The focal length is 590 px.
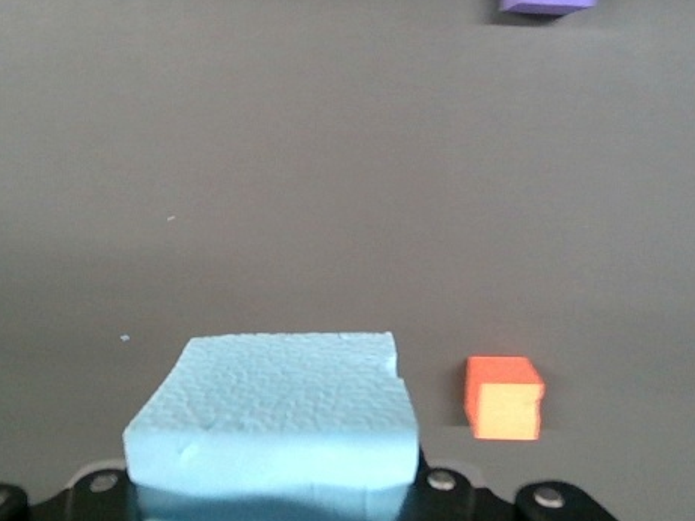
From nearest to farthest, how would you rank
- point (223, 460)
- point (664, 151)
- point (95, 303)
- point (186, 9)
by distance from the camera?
point (223, 460) < point (186, 9) < point (664, 151) < point (95, 303)

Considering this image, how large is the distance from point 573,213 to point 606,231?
0.130 feet

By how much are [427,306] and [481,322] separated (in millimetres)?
61

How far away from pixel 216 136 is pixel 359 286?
216mm

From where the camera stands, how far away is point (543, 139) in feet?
1.907

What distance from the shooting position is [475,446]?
67.3 cm

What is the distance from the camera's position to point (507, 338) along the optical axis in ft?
2.094

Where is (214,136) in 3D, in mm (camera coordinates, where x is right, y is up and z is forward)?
(-135, 126, 580)

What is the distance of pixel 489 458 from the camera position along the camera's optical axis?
0.677m

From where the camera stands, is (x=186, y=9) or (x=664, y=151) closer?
(x=186, y=9)

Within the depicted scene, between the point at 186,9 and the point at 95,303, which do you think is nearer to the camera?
the point at 186,9

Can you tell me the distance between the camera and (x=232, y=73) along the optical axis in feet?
1.848

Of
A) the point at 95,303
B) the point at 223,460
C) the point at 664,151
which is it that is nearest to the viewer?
the point at 223,460

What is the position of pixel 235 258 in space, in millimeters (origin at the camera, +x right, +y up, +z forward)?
(-119, 3, 615)

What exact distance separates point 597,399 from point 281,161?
429mm

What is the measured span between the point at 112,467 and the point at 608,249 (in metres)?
0.585

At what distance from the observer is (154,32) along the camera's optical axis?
552 millimetres

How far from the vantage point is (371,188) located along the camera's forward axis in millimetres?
595

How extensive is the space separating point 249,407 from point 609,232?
54.2cm

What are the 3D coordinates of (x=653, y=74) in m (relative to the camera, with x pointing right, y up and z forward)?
(0.293, 0.179, 0.564)

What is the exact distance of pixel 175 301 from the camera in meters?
0.629

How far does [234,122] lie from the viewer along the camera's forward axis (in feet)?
1.892
